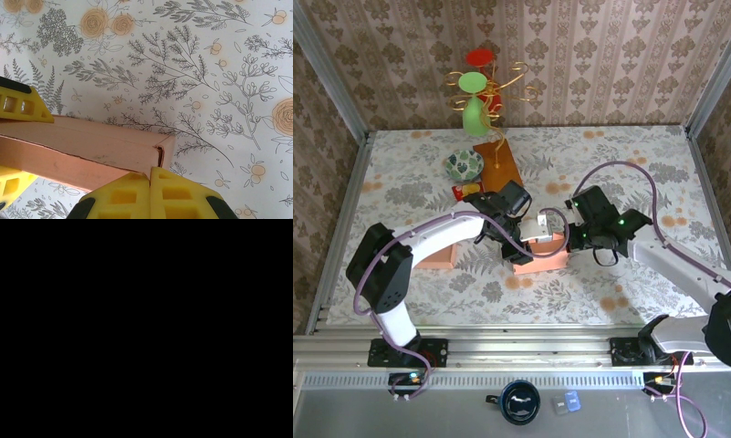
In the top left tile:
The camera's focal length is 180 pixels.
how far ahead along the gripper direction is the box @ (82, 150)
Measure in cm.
1.2 cm

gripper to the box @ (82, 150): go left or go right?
Left

